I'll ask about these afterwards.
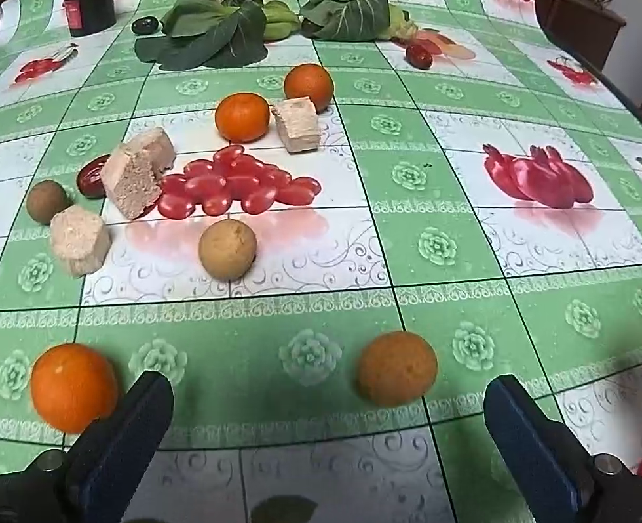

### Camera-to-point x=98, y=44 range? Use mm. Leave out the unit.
321

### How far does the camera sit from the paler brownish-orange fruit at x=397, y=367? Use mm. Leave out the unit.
126

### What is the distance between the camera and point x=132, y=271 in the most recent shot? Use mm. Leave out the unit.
165

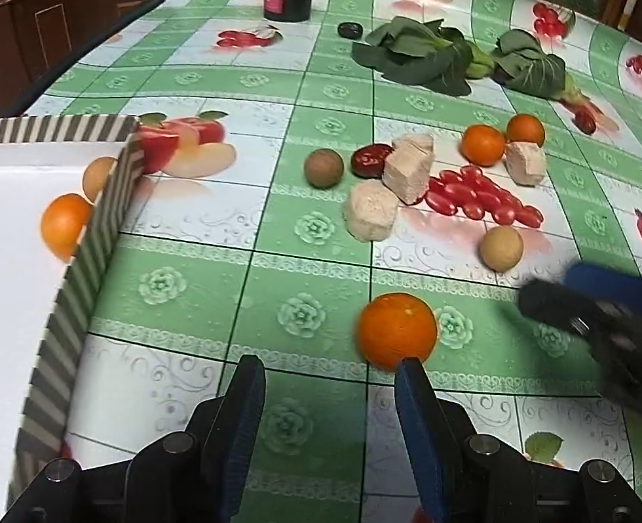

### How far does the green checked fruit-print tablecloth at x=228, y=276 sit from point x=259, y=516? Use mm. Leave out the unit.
108

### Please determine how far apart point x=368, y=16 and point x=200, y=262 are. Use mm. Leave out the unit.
429

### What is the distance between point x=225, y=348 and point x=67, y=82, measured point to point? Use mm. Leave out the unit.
317

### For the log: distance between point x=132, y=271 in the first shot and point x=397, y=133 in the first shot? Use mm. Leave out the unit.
173

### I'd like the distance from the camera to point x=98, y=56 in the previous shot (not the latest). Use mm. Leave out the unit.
301

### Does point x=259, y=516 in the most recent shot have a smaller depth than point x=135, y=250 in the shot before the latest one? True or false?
true

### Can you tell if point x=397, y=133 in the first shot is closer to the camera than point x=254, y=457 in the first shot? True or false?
false

